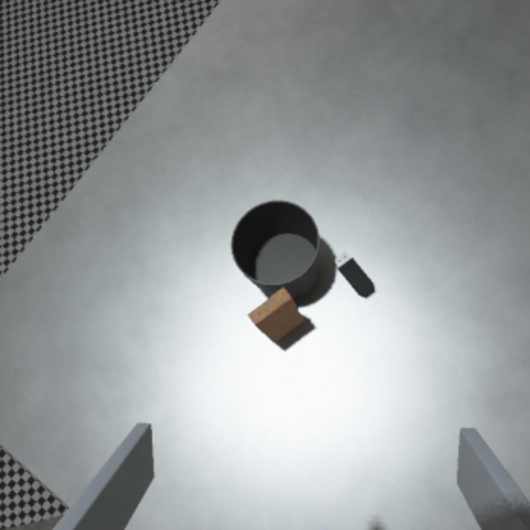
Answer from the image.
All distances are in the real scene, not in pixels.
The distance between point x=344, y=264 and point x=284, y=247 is 0.061 m.
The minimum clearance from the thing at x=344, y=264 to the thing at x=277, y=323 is 0.053 m.
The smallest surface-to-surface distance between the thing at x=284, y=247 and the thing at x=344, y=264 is 0.012 m.
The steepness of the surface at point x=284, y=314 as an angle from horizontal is 90°.
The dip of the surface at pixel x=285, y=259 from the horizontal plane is 0°.
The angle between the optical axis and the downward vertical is 22°.
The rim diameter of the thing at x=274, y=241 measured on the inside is 0.072 m.
